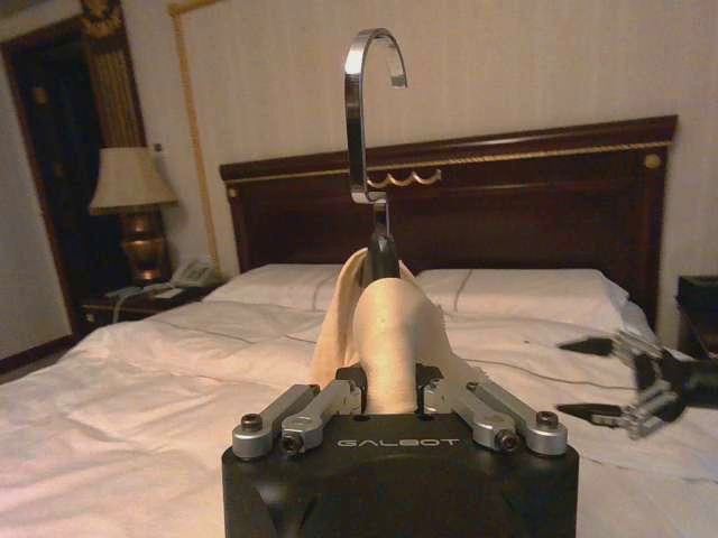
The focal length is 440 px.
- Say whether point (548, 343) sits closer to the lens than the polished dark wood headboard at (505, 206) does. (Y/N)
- Y
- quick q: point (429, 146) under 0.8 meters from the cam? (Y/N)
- N
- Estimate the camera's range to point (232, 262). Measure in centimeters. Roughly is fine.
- roughly 251 centimeters
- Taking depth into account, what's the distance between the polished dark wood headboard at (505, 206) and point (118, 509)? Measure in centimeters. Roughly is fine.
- roughly 157 centimeters
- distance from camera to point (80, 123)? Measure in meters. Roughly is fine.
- roughly 3.09 meters
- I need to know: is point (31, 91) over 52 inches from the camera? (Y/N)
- Y
